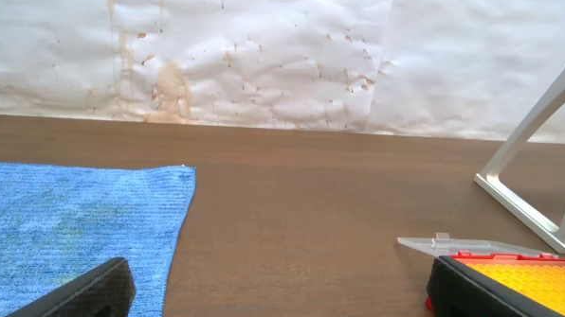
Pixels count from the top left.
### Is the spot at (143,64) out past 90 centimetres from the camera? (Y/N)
N.

